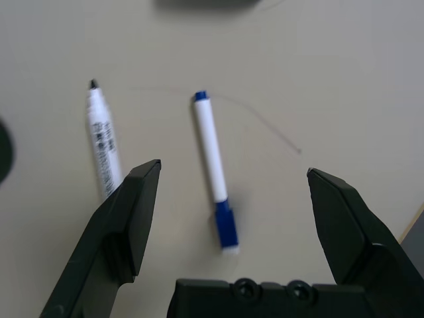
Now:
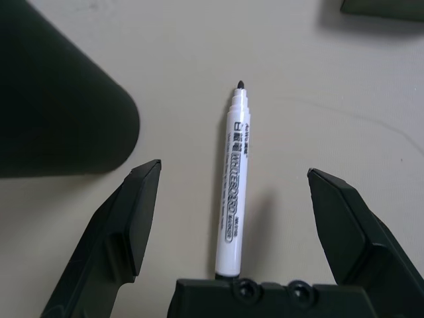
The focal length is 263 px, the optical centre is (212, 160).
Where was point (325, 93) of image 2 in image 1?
[173, 77]
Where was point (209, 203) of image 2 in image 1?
[95, 195]
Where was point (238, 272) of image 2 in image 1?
hidden
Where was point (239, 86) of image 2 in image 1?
[93, 85]
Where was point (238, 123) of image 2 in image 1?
[96, 124]
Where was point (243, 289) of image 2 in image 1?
on the gripper
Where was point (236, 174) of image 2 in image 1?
[105, 171]
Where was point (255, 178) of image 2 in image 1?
[129, 166]
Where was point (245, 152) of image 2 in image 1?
[111, 148]
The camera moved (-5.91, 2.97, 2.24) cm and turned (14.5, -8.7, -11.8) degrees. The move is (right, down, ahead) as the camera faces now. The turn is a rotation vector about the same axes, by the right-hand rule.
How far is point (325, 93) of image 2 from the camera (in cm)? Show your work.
Match in image 1: (173, 77)
Lens distortion: small
Without the rotation = (173, 77) rotated by (-14.5, 8.7, 11.8) degrees = (224, 144)
Parallax in x = 224 - 325 = -101 px
Pixels from centre = 224 - 212 = 12 px
Depth = (focal length * move right - pixels from centre * move ahead) / parallax = (263 * (-5.91) - 12 * 2.24) / (-101) = (-1554.33 - 26.88) / (-101) = -1581.21 / (-101) = 15.7 cm
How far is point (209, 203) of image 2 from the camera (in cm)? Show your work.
Match in image 1: (95, 195)
Lens distortion: small
Without the rotation = (95, 195) rotated by (-14.5, 8.7, 11.8) degrees = (124, 241)
Parallax in x = 124 - 209 = -85 px
Pixels from centre = 124 - 212 = -88 px
Depth = (focal length * move right - pixels from centre * move ahead) / parallax = (263 * (-5.91) - (-88) * 2.24) / (-85) = (-1554.33 - (-197.12)) / (-85) = -1357.21 / (-85) = 16.0 cm
